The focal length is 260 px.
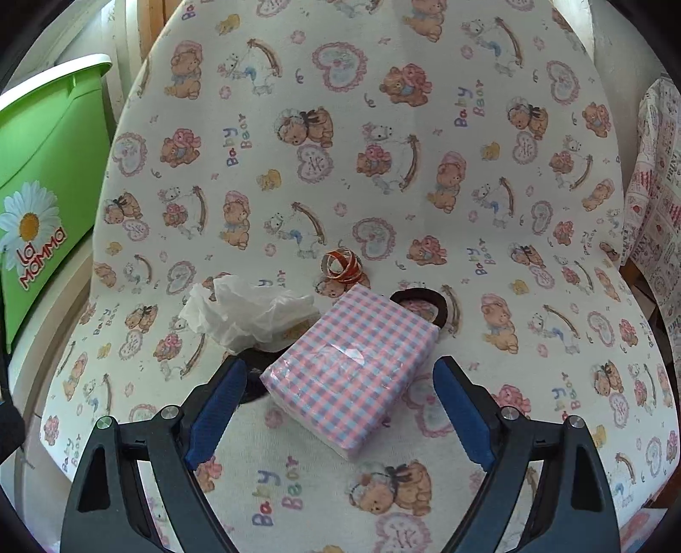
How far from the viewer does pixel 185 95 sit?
0.404 ft

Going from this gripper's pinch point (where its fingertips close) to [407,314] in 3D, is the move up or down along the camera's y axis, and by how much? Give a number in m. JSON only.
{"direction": "up", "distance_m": 0.023}

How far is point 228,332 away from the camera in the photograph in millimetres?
122

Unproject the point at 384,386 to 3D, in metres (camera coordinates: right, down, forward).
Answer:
(0.018, 0.041, 0.101)

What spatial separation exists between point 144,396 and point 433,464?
173 mm

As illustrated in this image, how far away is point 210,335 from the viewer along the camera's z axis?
0.121m

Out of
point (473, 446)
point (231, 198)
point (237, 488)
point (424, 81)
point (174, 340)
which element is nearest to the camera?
point (473, 446)

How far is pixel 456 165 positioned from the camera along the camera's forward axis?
0.163 m

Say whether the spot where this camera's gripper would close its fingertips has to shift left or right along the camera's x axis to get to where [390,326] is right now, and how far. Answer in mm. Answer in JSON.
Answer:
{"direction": "right", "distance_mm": 22}

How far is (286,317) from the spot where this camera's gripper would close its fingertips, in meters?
0.037

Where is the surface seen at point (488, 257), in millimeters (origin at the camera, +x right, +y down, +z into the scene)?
(124, -25, 194)

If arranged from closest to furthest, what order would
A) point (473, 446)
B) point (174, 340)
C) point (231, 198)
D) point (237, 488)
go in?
1. point (473, 446)
2. point (237, 488)
3. point (174, 340)
4. point (231, 198)

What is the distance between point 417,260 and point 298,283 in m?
0.091

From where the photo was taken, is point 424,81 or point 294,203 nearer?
point 424,81

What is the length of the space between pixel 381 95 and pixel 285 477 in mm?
221

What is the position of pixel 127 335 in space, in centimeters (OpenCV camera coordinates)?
(-17.2, 3.9, 15.6)

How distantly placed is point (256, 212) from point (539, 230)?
0.849ft

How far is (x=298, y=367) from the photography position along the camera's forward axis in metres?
0.107

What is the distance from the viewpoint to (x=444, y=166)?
6.48 inches

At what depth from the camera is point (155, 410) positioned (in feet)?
0.382

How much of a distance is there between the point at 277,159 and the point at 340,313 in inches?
4.66

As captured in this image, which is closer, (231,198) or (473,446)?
(473,446)

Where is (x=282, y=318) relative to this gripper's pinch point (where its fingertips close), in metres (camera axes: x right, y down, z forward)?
(-0.032, -0.020, 0.006)

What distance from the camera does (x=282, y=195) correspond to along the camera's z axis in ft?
0.602

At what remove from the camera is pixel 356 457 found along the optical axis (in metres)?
0.103

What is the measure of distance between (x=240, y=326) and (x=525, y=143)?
23.6 centimetres

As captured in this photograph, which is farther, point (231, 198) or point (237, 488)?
point (231, 198)
